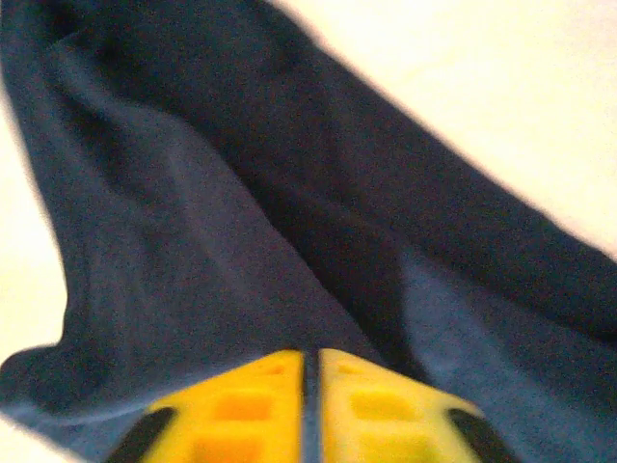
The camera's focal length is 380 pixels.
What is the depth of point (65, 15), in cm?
19.7
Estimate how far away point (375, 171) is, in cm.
18.4
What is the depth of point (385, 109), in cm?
18.0
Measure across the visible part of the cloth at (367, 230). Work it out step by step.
True size ≈ 26.4 cm
Endpoints: (54, 230), (560, 231)
Size in pixels = √((560 − 54)² + (231 − 230)²) = 506 px
